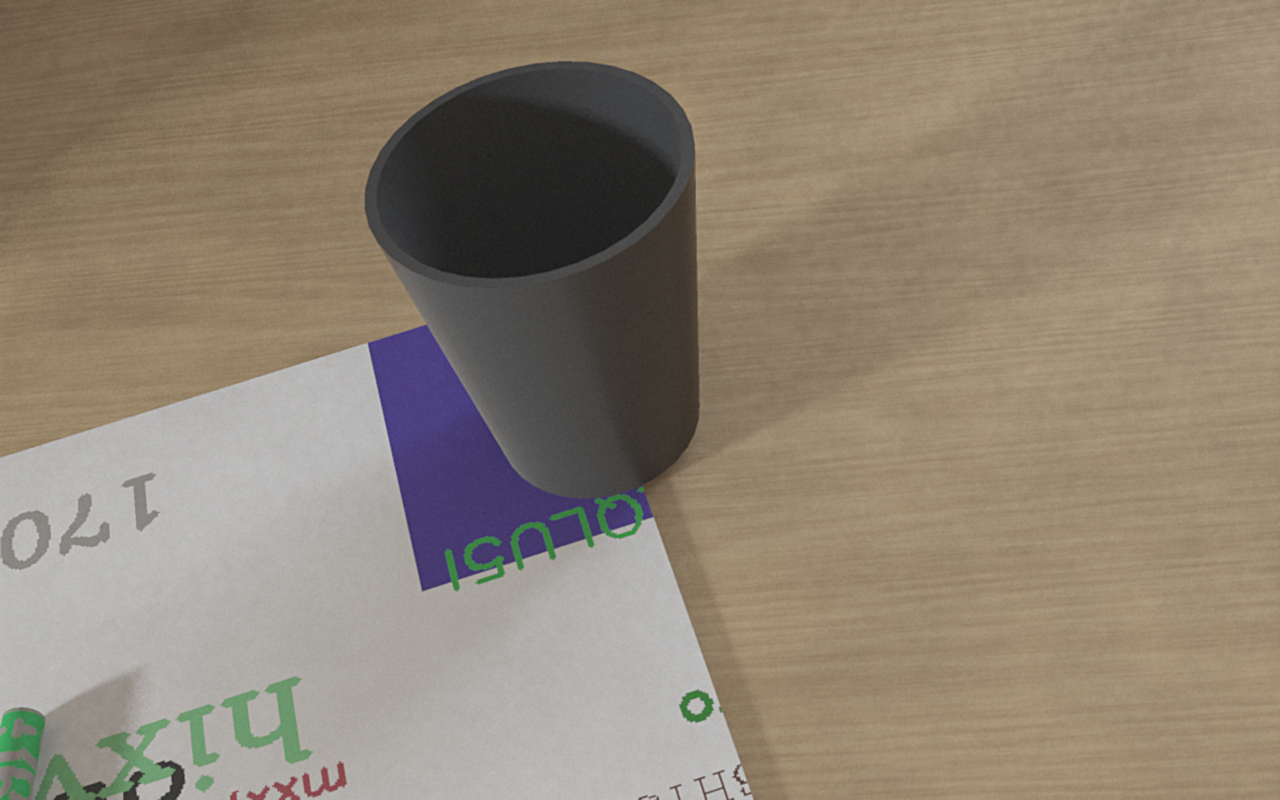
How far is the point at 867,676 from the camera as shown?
0.40m

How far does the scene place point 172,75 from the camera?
2.012ft

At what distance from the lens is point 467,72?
0.58 meters

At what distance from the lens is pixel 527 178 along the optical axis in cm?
44.0

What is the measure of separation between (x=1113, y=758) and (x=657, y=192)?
0.578ft

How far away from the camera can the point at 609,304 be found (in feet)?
1.25

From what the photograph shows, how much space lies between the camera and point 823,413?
1.492 ft

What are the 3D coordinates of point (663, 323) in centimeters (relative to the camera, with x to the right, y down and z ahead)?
(0.6, -1.8, 40.2)

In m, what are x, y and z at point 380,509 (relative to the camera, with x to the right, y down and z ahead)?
(-0.071, 0.030, 0.456)

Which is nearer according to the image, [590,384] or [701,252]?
[590,384]

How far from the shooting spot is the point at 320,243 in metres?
0.54

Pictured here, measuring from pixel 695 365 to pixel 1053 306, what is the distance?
0.351 ft

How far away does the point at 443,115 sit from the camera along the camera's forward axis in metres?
0.42

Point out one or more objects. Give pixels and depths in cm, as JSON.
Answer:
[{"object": "cup", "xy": [543, 203], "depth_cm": 44.6}]

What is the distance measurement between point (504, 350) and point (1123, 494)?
0.16 meters

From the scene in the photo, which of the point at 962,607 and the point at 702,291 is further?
the point at 702,291

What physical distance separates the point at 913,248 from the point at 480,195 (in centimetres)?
13.4

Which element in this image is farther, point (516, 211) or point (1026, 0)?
point (1026, 0)
